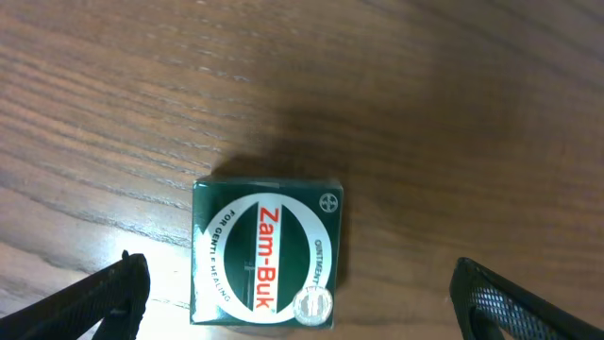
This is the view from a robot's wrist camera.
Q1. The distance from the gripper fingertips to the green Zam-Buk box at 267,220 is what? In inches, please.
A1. 1.3

